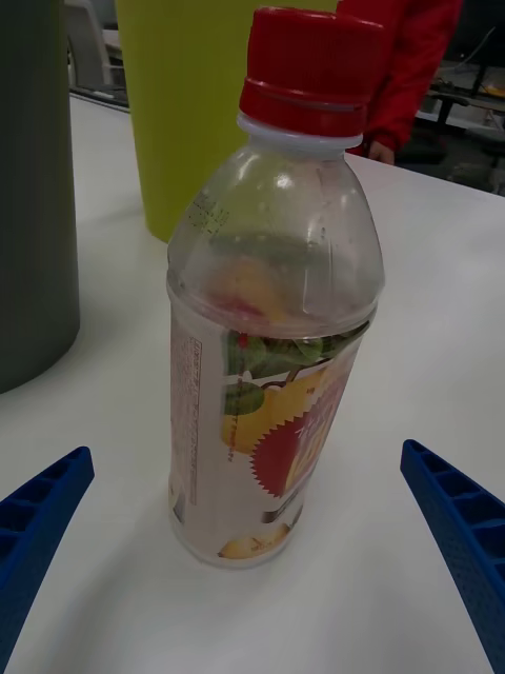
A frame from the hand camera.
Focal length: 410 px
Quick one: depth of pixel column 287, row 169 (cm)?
9.9 centimetres
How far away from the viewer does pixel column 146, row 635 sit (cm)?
16.9 centimetres
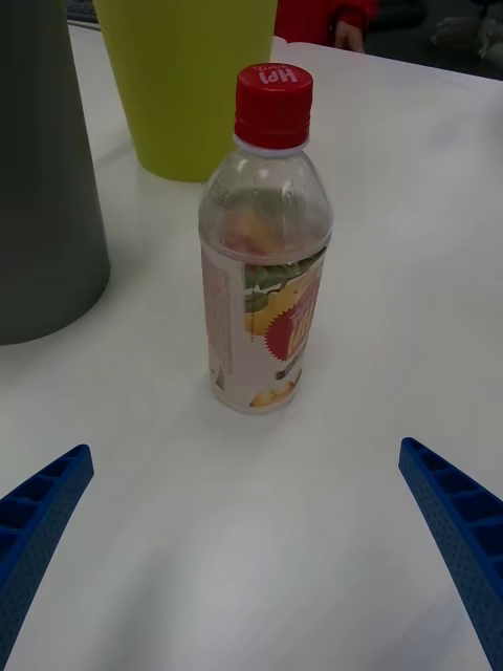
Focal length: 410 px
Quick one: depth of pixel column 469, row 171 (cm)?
51.5 centimetres
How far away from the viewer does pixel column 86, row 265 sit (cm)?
32.5 centimetres
